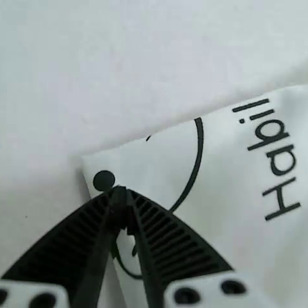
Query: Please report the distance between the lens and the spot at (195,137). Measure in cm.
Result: 16 cm
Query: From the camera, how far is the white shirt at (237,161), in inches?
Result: 6 in
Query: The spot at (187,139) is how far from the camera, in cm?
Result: 16 cm
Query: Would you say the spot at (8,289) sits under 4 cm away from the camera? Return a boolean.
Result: False
